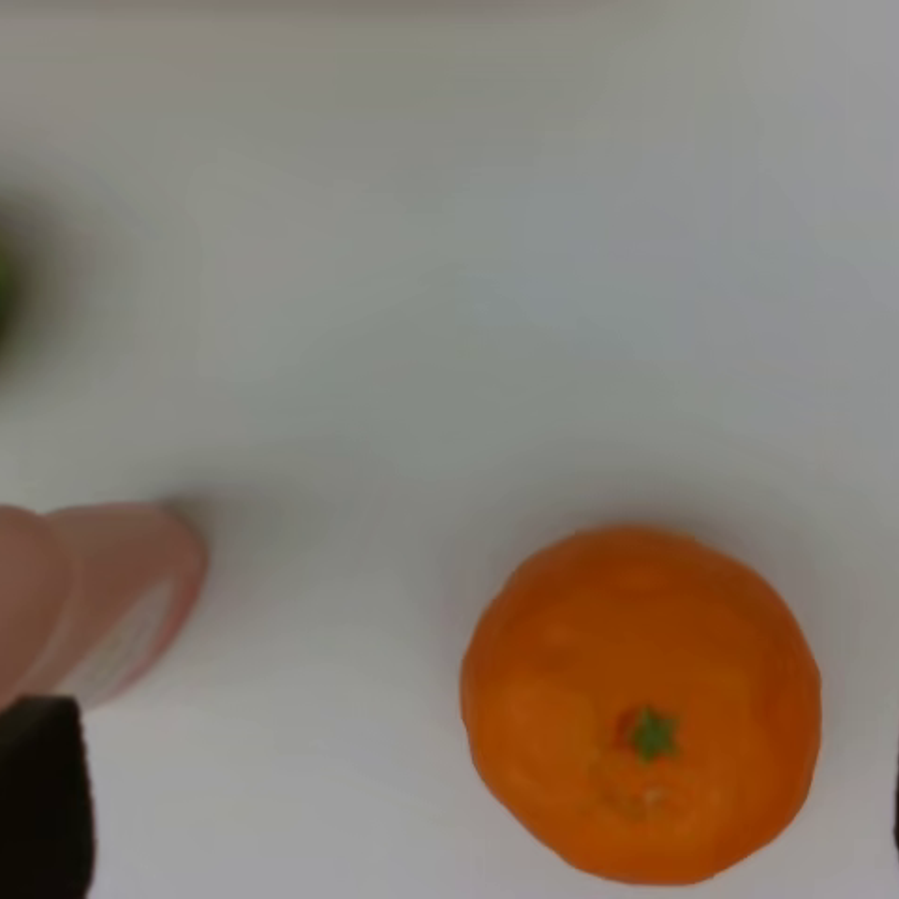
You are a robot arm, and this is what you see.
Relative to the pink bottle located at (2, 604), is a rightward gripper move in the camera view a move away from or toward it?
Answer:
Away from
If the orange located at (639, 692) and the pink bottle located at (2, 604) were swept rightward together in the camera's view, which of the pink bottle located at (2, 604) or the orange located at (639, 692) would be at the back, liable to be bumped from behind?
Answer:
The pink bottle
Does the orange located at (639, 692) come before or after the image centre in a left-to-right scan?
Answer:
After
